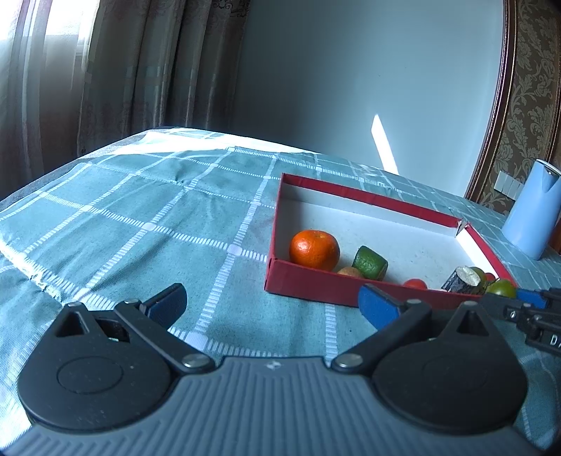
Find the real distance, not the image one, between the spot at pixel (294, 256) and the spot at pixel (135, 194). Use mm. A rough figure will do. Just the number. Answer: 208
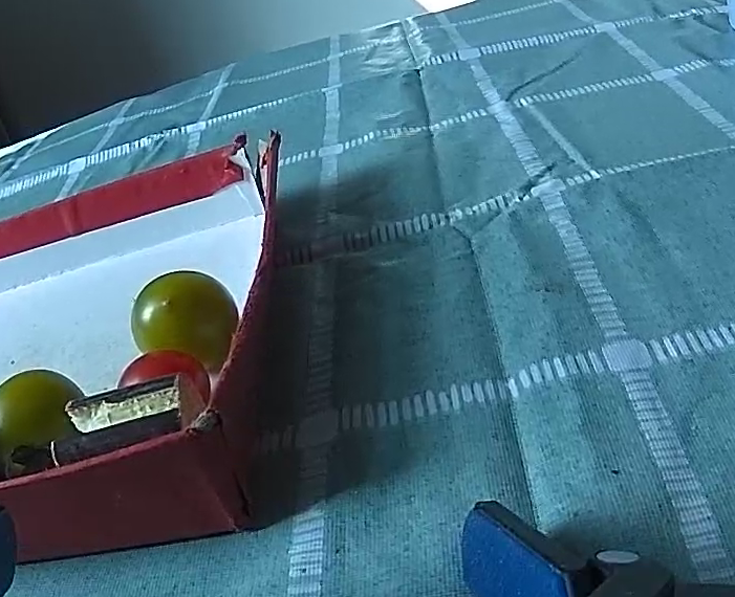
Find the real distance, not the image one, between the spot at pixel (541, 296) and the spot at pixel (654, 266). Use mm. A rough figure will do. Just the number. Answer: 39
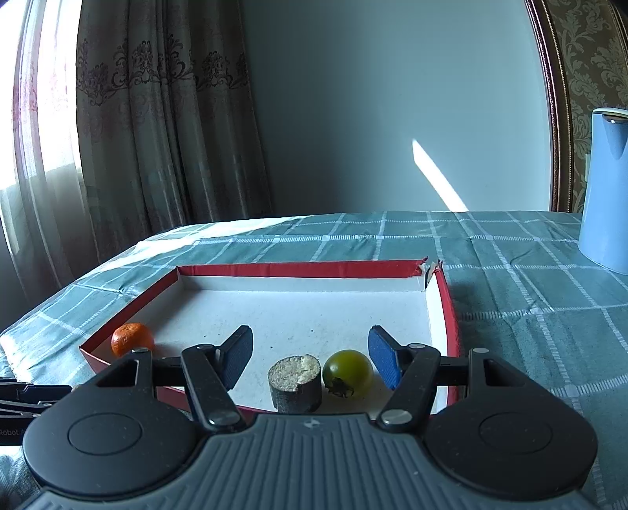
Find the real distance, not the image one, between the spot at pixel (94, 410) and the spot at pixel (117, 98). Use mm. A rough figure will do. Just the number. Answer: 1085
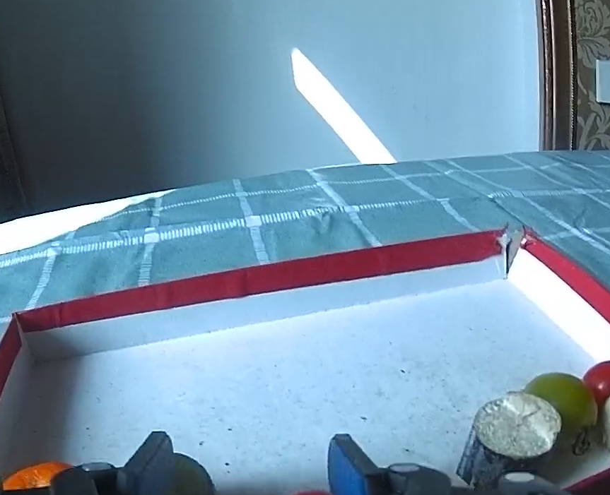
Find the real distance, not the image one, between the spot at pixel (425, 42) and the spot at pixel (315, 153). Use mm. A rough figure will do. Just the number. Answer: 343
